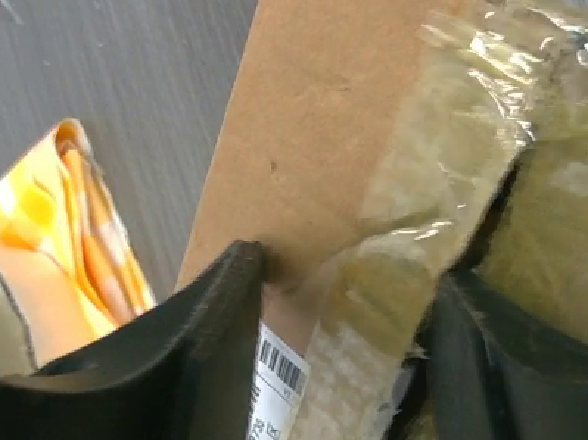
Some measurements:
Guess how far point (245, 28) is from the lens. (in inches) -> approximately 10.4 in
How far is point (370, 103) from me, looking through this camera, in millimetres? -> approximately 121 mm
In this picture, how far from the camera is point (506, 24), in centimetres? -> approximately 10.0 cm
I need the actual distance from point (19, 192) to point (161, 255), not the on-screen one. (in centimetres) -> approximately 11.1 cm
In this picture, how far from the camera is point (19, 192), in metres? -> approximately 0.373 m
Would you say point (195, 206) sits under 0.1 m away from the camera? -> no
